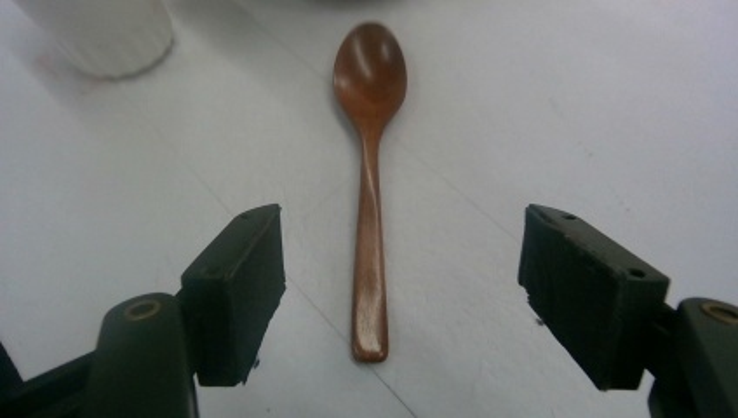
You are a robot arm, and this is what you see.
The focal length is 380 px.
Quick one: depth of the wooden spoon near x=369, y=187?
Answer: Approximately 7.6 inches
what depth is the spot at x=437, y=227 at
Answer: Approximately 7.5 inches
Which is at less depth: the spot at x=254, y=373 or the spot at x=32, y=110?
Answer: The spot at x=254, y=373
What's the depth of the spot at x=338, y=35 in this frame?
Answer: Approximately 9.5 inches
From this vantage point, how far off is the spot at x=326, y=354?
Answer: Approximately 6.6 inches
The spot at x=662, y=201 — depth?
Answer: Approximately 7.9 inches
For this image, determine the depth of the spot at x=277, y=164.
Answer: Approximately 8.0 inches
